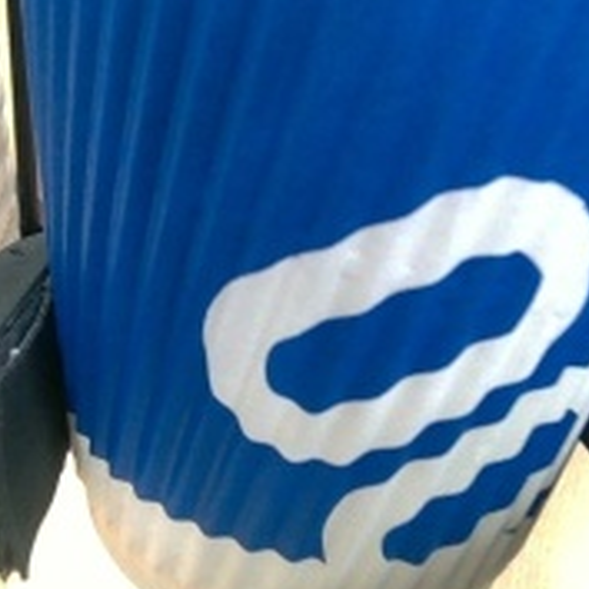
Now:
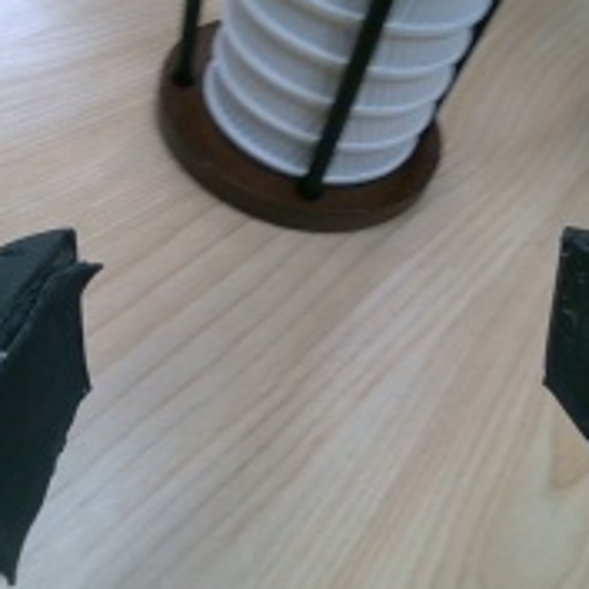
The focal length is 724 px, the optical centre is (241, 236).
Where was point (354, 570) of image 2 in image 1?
out of view
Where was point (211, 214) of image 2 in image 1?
out of view
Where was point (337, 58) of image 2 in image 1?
out of view
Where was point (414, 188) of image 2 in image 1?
hidden
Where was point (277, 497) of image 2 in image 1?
out of view
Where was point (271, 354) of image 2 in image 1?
out of view
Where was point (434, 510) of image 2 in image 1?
out of view
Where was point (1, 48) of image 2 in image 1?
out of view
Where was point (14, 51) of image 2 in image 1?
out of view
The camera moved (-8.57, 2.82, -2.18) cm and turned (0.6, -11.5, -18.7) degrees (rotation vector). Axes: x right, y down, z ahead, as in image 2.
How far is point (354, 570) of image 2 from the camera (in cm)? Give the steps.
Match in image 1: out of view, so can't triangulate
Estimated depth ≈ 17.4 cm
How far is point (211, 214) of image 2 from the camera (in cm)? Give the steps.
Match in image 1: out of view, so can't triangulate
Estimated depth ≈ 23.7 cm
